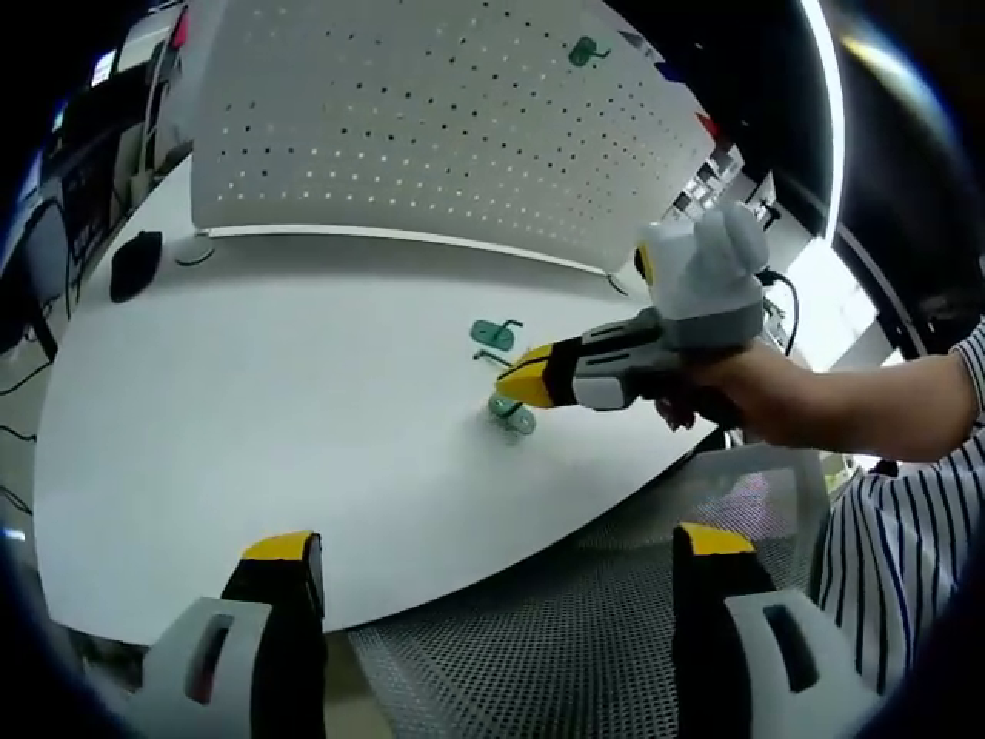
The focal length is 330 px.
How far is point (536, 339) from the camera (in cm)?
36.3
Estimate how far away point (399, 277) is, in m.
0.326
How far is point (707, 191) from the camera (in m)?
3.288
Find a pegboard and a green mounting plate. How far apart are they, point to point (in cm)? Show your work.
Pegboard: at (428, 116), depth ≈ 25.0 cm
Green mounting plate: at (517, 419), depth ≈ 27.4 cm
Offset in the image plane ≈ 31.9 cm
Depth offset = 27.4 - 25.0 = 2.4 cm
Straight-line distance = √(offset in the image plane² + depth offset²) = √(31.9² + 2.4²) = 32.0 cm
